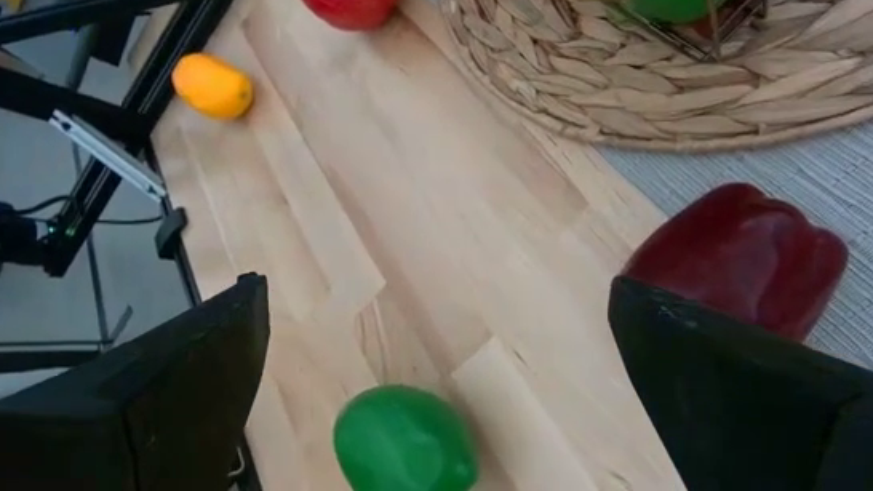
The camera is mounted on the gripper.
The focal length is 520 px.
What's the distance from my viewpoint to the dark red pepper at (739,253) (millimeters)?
Approx. 190 mm.

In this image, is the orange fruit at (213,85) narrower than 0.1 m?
Yes.

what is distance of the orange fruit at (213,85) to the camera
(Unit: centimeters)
Approx. 50.1 cm.

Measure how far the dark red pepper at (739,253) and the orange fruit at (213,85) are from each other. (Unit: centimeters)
Approx. 45.7 cm.

